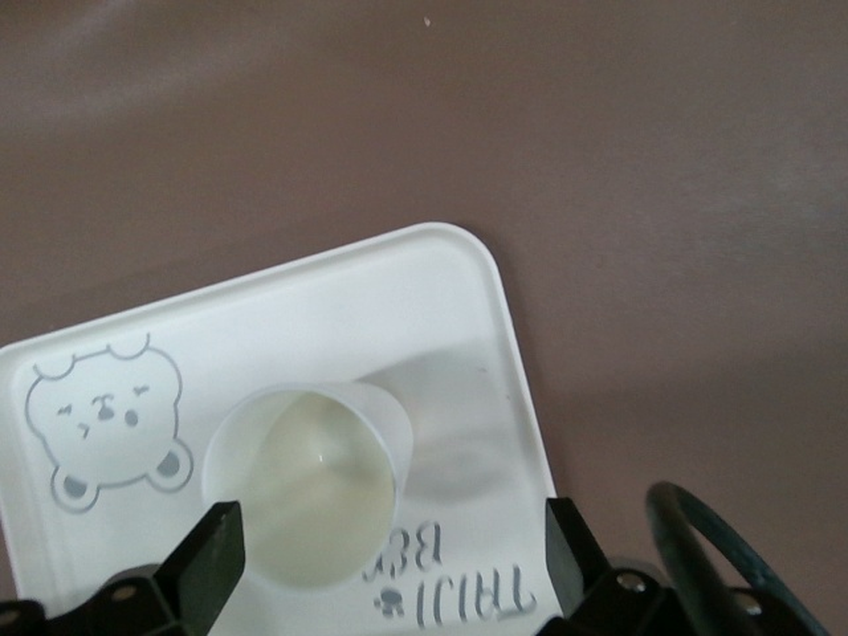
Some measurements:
Q: What lateral correction lines the TCP up with the cup seen at [310, 484]?
[A] right by 0.047 m
[B] left by 0.047 m
A: [B]
Q: If we only count the gripper's forward direction, how far is the cup seen at [310, 484] from the fingertips?
[A] 0.042 m
[B] 0.408 m
[C] 0.192 m
[D] 0.090 m
A: [D]
